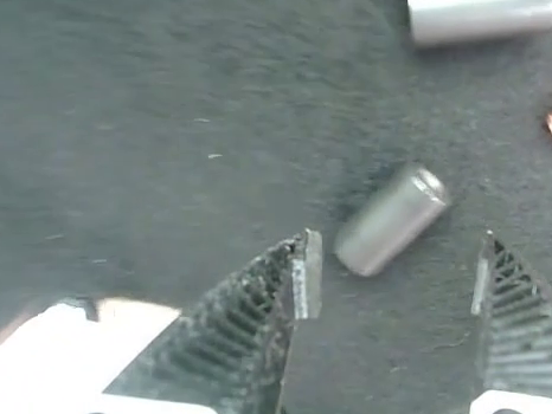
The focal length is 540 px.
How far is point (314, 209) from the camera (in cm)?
18.2
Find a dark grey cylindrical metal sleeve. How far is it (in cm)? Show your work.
Pixel: (400, 211)
Edge pixels: (369, 199), (410, 240)
Size in the image = sqrt((410 - 369)^2 + (240 - 199)^2) = 58 px
Real size: about 1.9 cm
Depth = focal length * real size / size in the image = 540 * 1.9 / 58 = 17.7 cm
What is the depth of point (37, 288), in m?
0.215
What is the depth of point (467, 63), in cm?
15.6
